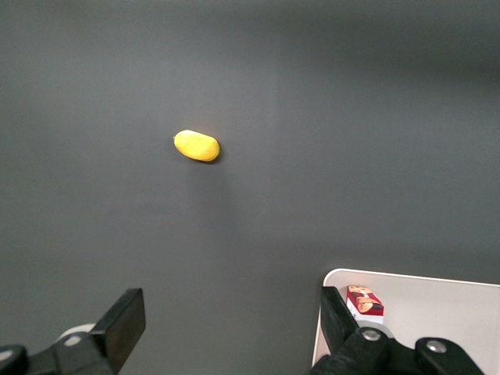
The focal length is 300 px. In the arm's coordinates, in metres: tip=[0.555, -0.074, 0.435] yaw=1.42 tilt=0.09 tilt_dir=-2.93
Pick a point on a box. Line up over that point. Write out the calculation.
Box: pixel (363, 303)
Spot straight below the gripper: (252, 201)
Gap right in the picture ≈ 0.195 m
Gap up in the picture ≈ -0.174 m
Picture right, in the arm's axes = (cos(yaw), sin(yaw)) = (cos(1.42), sin(1.42)) = (0.150, 0.989)
Picture up, in the arm's axes = (-sin(yaw), cos(yaw)) = (-0.989, 0.150)
Move = gap right × picture right + gap up × picture up = 0.195 × (0.150, 0.989) + (-0.174) × (-0.989, 0.150) = (0.201, 0.167) m
Goal = tip + move = (0.555, -0.074) + (0.201, 0.167) = (0.756, 0.093) m
Distance to move = √(0.201² + 0.167²) = 0.261 m
Lined up to begin with (within 0.02 m)? 0.261 ≥ 0.02, so no
